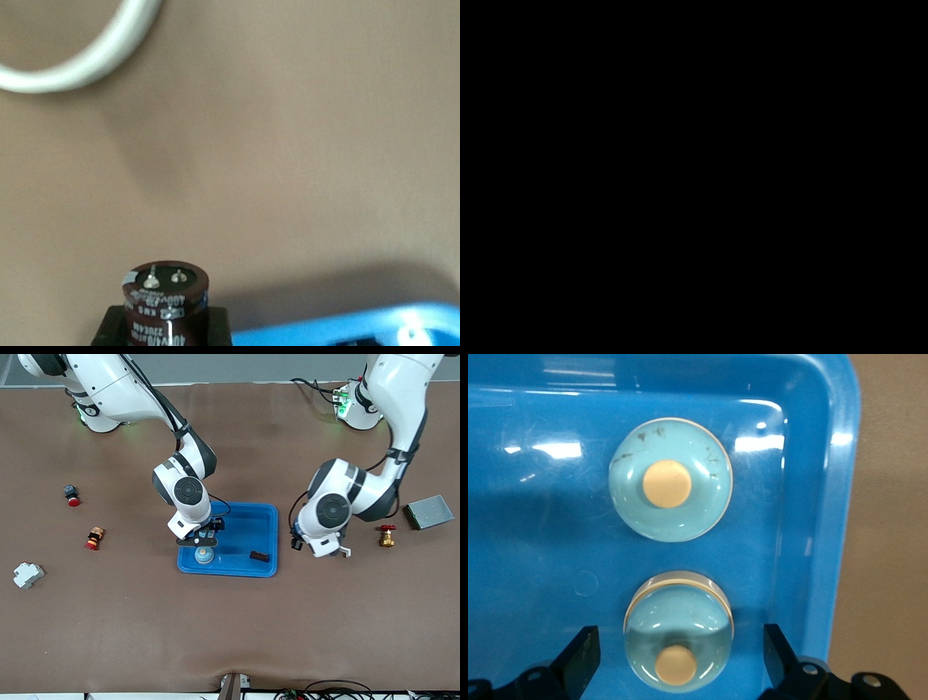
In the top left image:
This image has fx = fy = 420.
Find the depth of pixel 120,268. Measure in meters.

about 0.282 m

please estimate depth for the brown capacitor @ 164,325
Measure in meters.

about 0.129 m

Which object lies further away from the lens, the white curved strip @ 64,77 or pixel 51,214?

pixel 51,214

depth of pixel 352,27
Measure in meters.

about 0.234 m

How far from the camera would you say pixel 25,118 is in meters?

about 0.268 m

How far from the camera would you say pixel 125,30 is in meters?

about 0.225 m

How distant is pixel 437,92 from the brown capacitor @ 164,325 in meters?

about 0.192 m

